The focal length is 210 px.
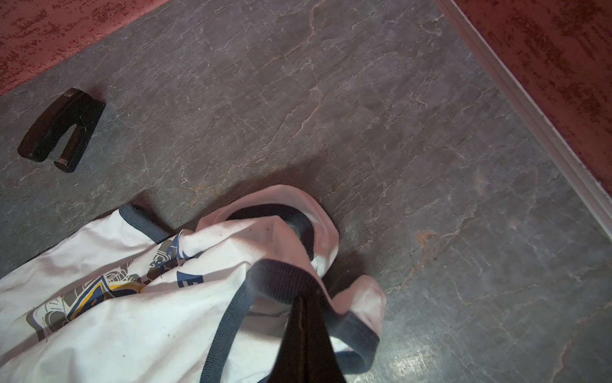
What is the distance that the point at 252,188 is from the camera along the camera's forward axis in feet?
0.827

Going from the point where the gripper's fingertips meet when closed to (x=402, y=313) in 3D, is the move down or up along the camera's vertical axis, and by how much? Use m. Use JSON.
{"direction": "down", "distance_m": 0.062}

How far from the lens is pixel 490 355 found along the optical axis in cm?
18.6

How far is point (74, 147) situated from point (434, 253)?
46.5 cm

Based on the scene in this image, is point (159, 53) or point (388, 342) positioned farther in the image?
point (159, 53)

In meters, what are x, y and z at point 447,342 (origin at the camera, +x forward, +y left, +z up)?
(0.192, -0.131, -0.131)

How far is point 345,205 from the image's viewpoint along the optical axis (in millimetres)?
231

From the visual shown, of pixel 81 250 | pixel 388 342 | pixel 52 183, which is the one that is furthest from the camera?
pixel 52 183

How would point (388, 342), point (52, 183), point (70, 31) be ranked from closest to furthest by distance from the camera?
point (388, 342)
point (52, 183)
point (70, 31)

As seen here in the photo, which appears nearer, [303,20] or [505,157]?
[505,157]

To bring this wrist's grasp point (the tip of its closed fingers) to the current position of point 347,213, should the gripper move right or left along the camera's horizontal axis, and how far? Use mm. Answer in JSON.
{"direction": "right", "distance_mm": 50}

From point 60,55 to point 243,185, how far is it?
0.400m

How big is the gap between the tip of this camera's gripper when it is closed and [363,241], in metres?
0.142

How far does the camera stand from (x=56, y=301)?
9.09 inches

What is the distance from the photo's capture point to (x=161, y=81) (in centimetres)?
30.7

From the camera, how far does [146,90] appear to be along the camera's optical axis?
1.010ft

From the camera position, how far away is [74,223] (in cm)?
28.2

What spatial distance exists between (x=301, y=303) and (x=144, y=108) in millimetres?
343

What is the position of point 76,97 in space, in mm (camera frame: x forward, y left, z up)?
(284, 300, 111)

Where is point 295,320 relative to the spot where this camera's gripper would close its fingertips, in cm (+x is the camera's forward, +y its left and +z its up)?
(-1.7, 0.1, 0.5)

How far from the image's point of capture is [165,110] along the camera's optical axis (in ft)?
0.969

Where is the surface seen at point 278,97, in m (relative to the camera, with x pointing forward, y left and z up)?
(0.271, 0.030, 0.105)

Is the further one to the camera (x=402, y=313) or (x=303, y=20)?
(x=303, y=20)

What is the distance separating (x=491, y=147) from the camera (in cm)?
21.9

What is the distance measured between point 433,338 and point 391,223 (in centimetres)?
10.1

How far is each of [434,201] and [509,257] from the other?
0.077m

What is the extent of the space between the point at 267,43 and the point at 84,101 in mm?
261
